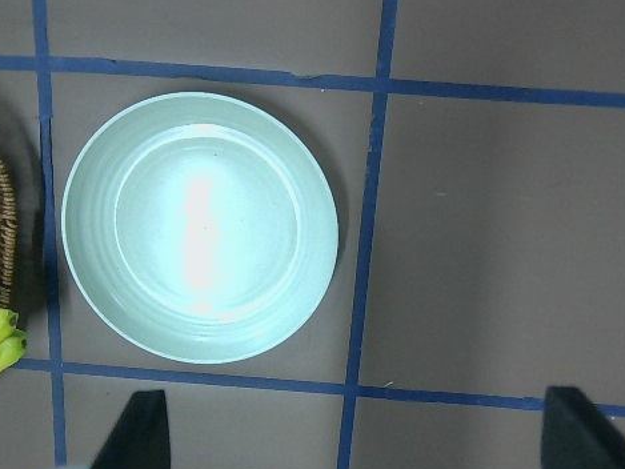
Prompt: width of the plate @ (199, 215), in m? A rough figure will do.
Response: 0.19

